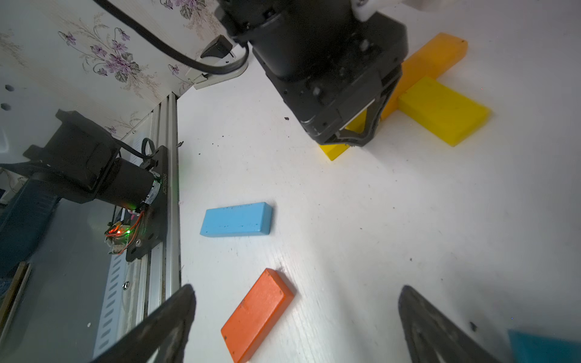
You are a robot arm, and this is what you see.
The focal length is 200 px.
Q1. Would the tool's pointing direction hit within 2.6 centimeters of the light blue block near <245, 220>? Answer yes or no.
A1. No

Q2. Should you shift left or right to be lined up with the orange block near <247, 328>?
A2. Left

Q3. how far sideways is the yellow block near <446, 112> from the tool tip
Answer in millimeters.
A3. Right 120 millimeters

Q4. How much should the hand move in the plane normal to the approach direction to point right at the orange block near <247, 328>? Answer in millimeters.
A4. Left 36 millimeters, down 81 millimeters

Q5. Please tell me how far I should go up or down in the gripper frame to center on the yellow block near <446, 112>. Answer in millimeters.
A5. Up 61 millimeters

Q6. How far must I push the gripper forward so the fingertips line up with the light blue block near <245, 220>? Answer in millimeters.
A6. ~107 millimeters

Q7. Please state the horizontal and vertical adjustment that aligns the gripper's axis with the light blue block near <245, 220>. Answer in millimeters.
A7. Left 49 millimeters, down 39 millimeters

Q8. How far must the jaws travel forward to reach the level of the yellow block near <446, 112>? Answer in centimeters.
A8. ~10.3 centimeters

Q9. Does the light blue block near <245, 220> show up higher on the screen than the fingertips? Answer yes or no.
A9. Yes

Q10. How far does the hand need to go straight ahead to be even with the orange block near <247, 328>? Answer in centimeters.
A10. ~3.2 centimeters

